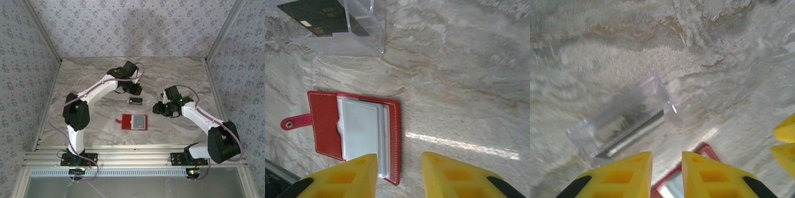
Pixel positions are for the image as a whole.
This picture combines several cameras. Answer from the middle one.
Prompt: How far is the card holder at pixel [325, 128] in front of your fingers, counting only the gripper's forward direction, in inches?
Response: Approx. 5.2 in.

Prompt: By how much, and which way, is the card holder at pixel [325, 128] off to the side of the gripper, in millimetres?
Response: Left 110 mm.

